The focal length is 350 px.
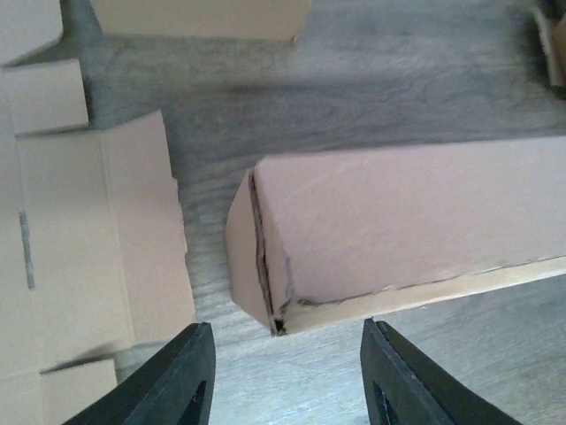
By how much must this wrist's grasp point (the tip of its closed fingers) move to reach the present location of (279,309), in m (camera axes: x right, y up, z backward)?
(-0.003, 0.003, -0.022)

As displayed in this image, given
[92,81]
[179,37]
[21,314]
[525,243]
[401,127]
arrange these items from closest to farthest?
[525,243] → [21,314] → [92,81] → [179,37] → [401,127]

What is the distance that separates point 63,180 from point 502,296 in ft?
1.39

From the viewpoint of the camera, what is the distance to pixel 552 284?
369mm

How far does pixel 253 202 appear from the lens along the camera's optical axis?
0.13 metres

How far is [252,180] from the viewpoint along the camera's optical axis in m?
0.12

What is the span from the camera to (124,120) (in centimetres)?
29.9

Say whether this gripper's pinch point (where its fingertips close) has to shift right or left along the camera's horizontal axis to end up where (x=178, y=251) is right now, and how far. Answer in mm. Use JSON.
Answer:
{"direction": "left", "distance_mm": 84}

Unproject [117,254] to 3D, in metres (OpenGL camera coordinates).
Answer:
(-0.134, -0.031, -0.271)

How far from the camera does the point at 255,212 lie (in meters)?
0.13

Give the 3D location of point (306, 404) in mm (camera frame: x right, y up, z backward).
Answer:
(17, -159, -291)

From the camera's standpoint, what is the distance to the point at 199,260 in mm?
292

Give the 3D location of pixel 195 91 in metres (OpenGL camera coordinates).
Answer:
(-0.085, 0.114, -0.318)

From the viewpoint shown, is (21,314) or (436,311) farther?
(436,311)

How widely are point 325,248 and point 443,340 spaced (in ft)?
0.90

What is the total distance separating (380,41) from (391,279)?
338 mm

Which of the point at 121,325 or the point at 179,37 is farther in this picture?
the point at 179,37

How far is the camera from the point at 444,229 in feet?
0.43

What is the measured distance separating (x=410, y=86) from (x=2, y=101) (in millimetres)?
380

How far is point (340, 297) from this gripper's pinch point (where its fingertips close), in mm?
28

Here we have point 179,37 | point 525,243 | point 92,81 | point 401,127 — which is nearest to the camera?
point 525,243

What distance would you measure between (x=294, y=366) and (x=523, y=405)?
23.7cm

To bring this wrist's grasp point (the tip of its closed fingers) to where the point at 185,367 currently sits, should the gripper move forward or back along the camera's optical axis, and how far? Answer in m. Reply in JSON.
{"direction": "back", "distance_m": 0.021}

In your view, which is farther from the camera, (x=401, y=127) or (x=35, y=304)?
(x=401, y=127)

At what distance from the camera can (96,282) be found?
26.7 centimetres

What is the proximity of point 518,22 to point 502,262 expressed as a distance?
0.44 metres

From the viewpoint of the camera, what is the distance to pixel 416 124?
0.37 meters
